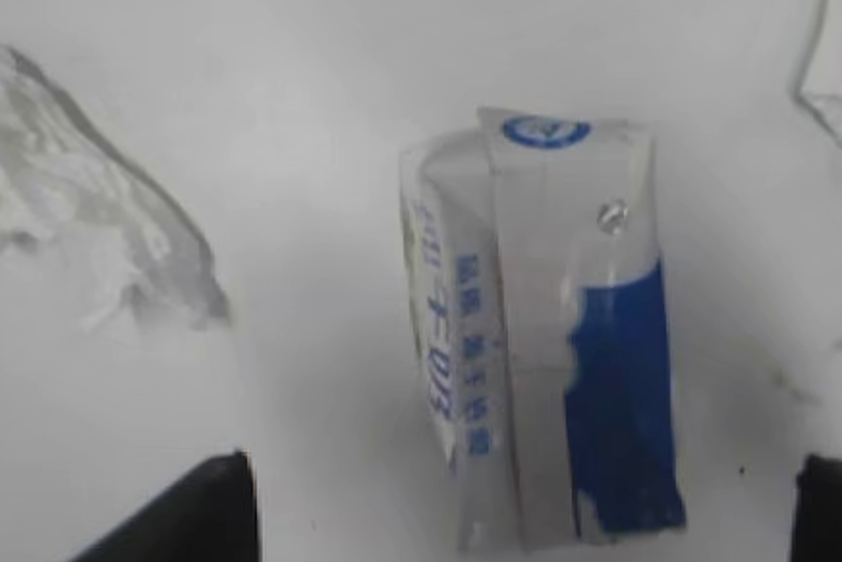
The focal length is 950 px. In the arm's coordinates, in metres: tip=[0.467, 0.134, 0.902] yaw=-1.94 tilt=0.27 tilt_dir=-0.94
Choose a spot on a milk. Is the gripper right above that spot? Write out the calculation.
Milk: at (545, 350)
Going straight down, the gripper lands at: (493, 450)
Error right in the picture ≈ 0.009 m
Error up in the picture ≈ 0.016 m
Picture right, in the arm's axes = (cos(yaw), sin(yaw)) = (cos(-1.94), sin(-1.94)) = (-0.361, -0.933)
Picture up, in the arm's axes = (-sin(yaw), cos(yaw)) = (0.933, -0.361)
Move = error right · picture right + error up · picture up = 0.009 · (-0.361, -0.933) + 0.016 · (0.933, -0.361) = (0.012, -0.014) m
Goal = tip + move = (0.467, 0.134) + (0.012, -0.014) = (0.479, 0.120) m
Distance to move = √(0.012² + (-0.014)²) = 0.018 m
Lined up (within 0.02 m)? 0.018 < 0.02, so yes
